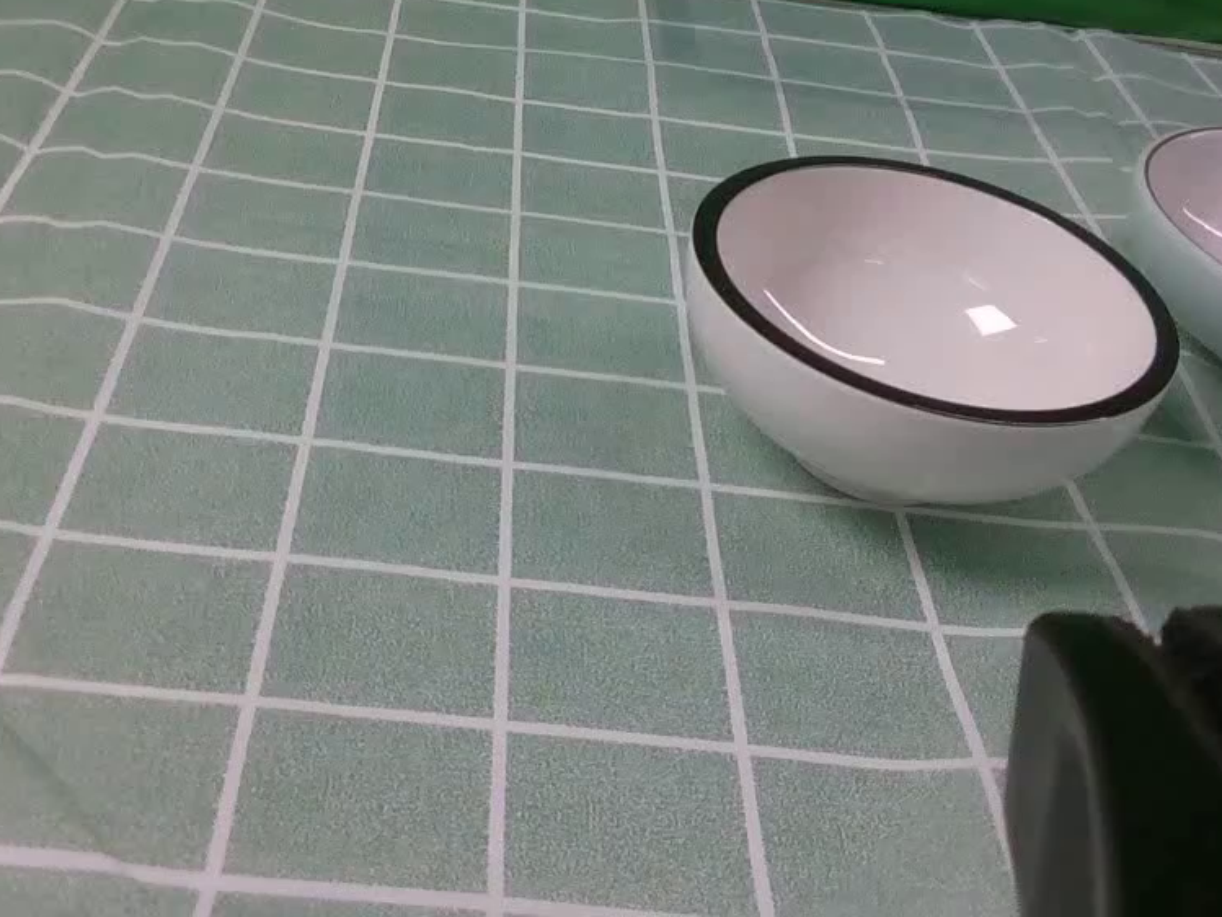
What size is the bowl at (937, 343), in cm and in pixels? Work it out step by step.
Real span ≈ 10.6 cm
Edge pixels: (687, 290), (1163, 389)
Span in pixels = √((1163 − 687)² + (389 − 290)²) = 486 px
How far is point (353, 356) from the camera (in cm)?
37.2
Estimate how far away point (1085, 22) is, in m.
0.64
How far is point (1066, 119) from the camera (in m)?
0.56
